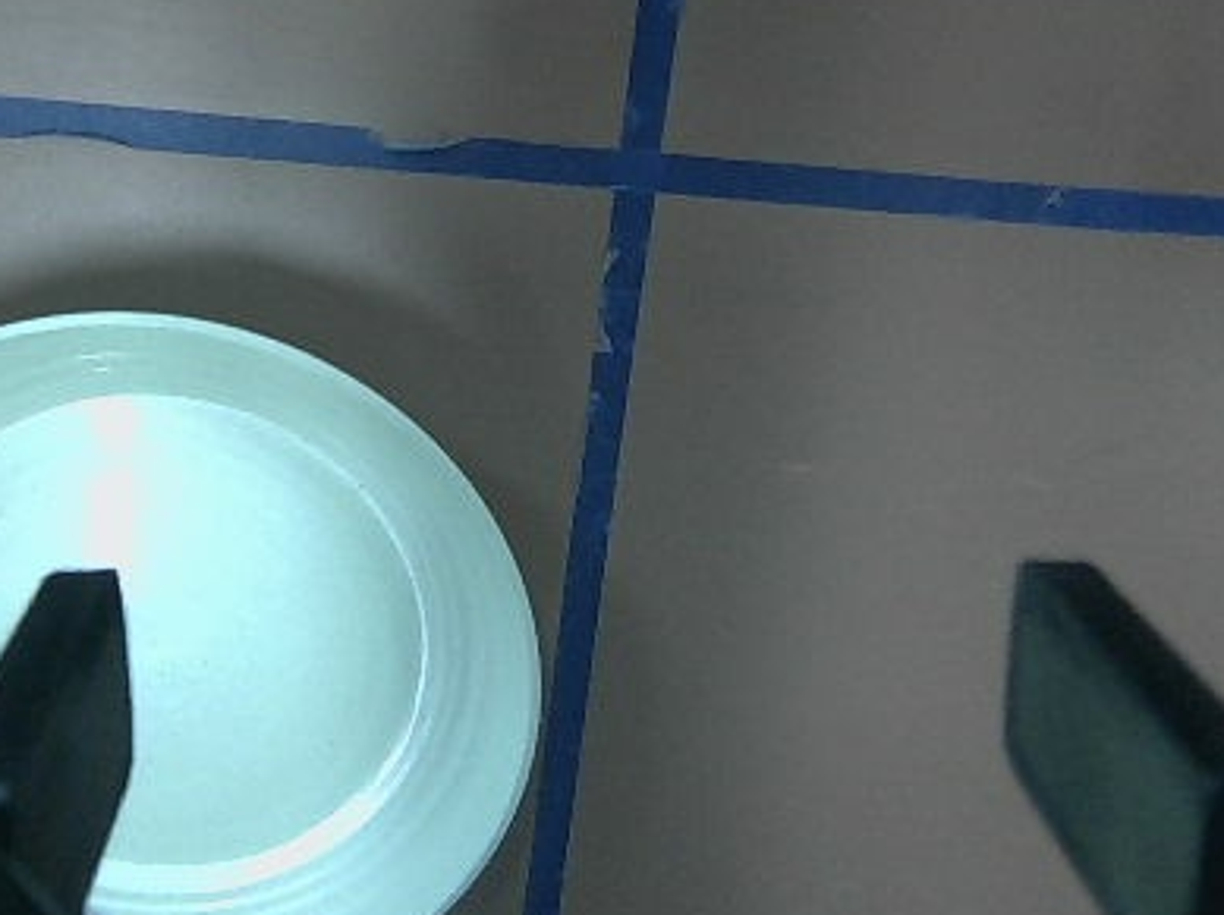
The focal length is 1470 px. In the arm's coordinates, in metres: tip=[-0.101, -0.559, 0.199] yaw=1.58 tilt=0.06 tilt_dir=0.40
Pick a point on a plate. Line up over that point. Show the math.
Plate: at (331, 643)
Where the gripper would land: (505, 199)
Offset right in the picture ≈ -0.046 m
Offset up in the picture ≈ -0.115 m
Picture right, in the arm's axes = (cos(yaw), sin(yaw)) = (cos(1.58), sin(1.58)) = (-0.009, 1.000)
Picture up, in the arm's axes = (-sin(yaw), cos(yaw)) = (-1.000, -0.009)
Move = offset right × picture right + offset up × picture up = -0.046 × (-0.009, 1.000) + (-0.115) × (-1.000, -0.009) = (0.115, -0.045) m
Target = tip + move = (-0.101, -0.559) + (0.115, -0.045) = (0.014, -0.604) m
Distance to move = √(0.115² + (-0.045)²) = 0.123 m
Lined up already (within 0.02 m)? 0.123 ≥ 0.02, so no
